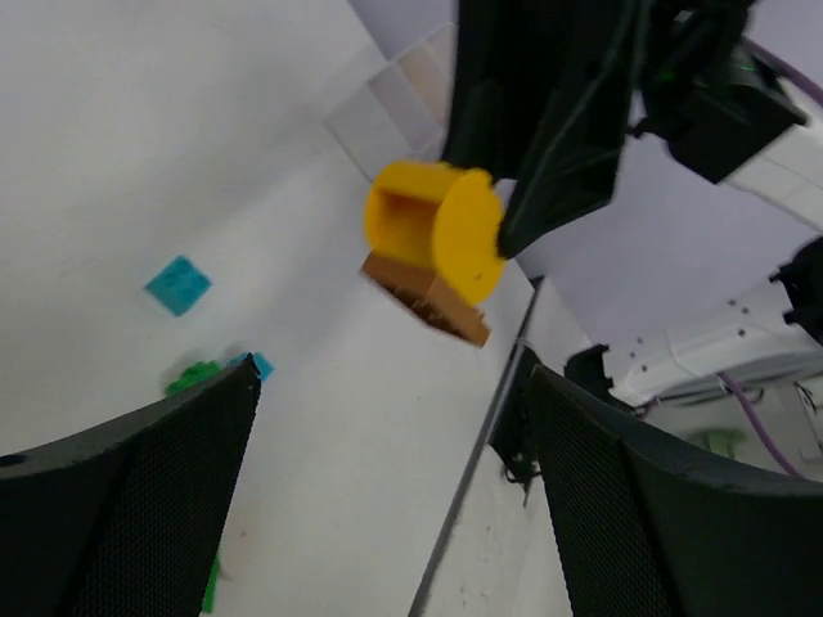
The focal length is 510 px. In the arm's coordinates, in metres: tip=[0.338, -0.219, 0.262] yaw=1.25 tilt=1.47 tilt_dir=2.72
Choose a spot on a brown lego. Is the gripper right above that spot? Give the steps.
Brown lego: at (418, 288)
Where the gripper would land: (105, 488)
Gap right in the picture: about 0.011 m
Gap up in the picture: about 0.035 m
Picture right, in the arm's axes = (cos(yaw), sin(yaw)) = (cos(1.25), sin(1.25)) = (0.315, 0.949)
Picture up, in the arm's axes = (-sin(yaw), cos(yaw)) = (-0.949, 0.315)
Move = gap right * picture right + gap up * picture up = 0.011 * (0.315, 0.949) + 0.035 * (-0.949, 0.315) = (-0.030, 0.021) m
New position = tip + move = (0.338, -0.219) + (-0.030, 0.021) = (0.308, -0.198) m
Length of the move = sqrt((-0.030)^2 + 0.021^2) = 0.037 m
Lined up (within 0.02 m)? 0.037 >= 0.02, so no
